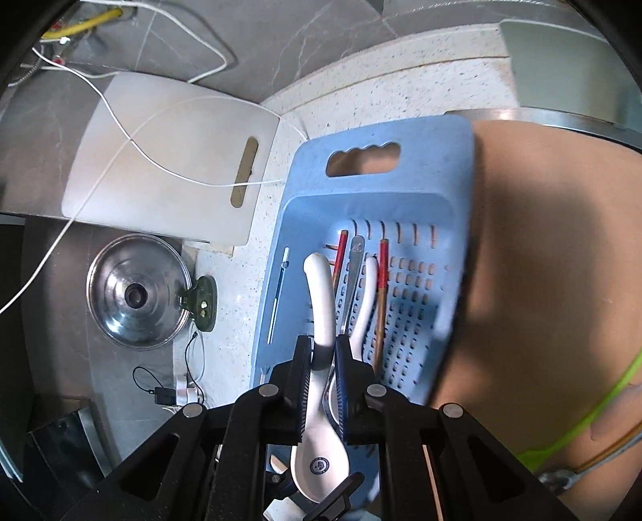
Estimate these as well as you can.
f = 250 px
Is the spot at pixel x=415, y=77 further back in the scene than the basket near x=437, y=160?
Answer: Yes
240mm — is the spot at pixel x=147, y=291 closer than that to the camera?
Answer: No
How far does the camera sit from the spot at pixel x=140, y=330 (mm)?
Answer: 498
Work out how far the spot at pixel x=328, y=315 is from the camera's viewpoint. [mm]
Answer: 113
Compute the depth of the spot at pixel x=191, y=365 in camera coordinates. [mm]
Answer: 589
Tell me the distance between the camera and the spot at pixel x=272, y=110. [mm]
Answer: 400
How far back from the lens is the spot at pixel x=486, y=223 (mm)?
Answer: 157
